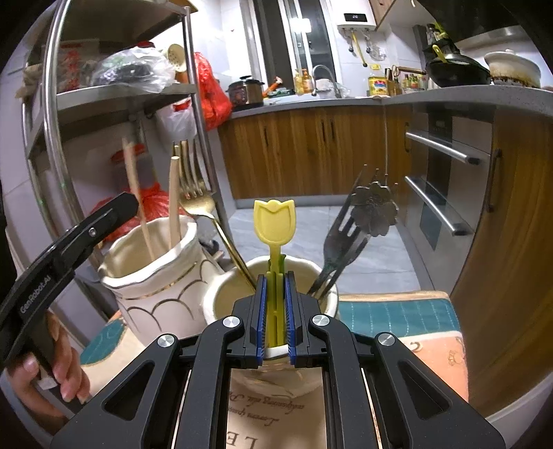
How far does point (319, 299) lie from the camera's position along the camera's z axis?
120 mm

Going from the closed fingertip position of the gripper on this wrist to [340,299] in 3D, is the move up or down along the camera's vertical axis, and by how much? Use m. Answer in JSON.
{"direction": "down", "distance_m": 0.043}

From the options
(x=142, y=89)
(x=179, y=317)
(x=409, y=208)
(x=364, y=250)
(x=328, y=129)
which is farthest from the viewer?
(x=328, y=129)

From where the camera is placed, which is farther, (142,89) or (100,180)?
(100,180)

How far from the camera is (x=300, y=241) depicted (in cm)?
125.8

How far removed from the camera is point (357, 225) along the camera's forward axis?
108 mm

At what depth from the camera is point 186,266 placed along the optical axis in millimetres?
117

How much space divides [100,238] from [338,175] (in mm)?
1500

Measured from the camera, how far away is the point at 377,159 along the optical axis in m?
1.31

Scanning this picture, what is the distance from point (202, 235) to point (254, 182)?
0.74 meters

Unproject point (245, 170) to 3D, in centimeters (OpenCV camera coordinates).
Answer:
(-24.1, -44.6, 157.8)

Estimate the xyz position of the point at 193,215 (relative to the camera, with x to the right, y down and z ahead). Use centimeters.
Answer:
(-5.9, -0.9, 14.2)

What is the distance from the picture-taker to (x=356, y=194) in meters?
0.10

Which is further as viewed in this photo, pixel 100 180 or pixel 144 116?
pixel 144 116

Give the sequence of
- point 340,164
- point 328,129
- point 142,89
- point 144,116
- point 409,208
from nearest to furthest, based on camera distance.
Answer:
point 142,89, point 144,116, point 409,208, point 328,129, point 340,164

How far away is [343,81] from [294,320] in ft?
6.72

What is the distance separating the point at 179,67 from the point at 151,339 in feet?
4.43

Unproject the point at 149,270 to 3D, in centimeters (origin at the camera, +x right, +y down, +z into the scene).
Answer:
(-6.8, 2.2, 9.8)

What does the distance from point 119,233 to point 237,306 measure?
0.52 metres

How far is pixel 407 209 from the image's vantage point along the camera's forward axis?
38.07 inches

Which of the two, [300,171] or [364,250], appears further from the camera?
[300,171]

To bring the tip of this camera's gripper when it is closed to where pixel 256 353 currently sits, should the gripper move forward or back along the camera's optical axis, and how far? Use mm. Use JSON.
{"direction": "back", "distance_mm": 63}

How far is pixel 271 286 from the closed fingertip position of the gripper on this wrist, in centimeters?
1.6

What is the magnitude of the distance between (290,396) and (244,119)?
1.56m

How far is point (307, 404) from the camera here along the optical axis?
0.423 ft

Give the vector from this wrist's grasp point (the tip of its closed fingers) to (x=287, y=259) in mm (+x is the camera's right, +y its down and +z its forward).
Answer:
(6, -15, 19)

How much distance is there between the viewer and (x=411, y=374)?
4.8cm
